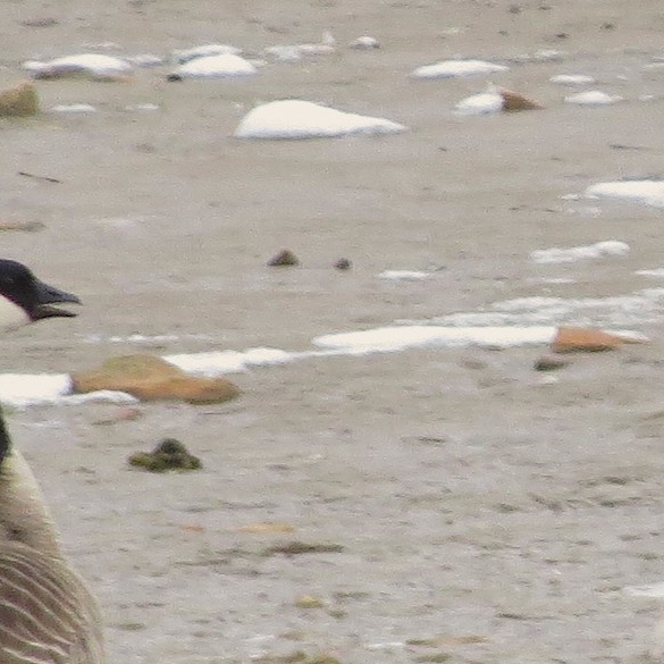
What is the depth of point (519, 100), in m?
31.531
